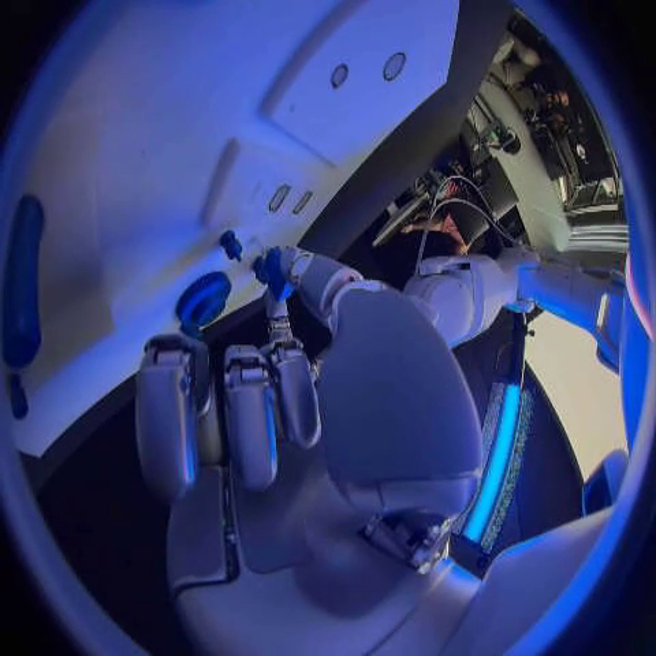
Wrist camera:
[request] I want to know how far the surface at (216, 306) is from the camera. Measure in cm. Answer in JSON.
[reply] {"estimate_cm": 17.0}
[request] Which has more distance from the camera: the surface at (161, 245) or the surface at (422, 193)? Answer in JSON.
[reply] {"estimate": "surface at (422, 193)"}
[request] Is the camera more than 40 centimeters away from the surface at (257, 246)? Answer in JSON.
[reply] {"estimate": false}
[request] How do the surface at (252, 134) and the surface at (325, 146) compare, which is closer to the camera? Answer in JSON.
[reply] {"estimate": "surface at (252, 134)"}
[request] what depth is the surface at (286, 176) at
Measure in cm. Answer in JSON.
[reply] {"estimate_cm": 12.0}
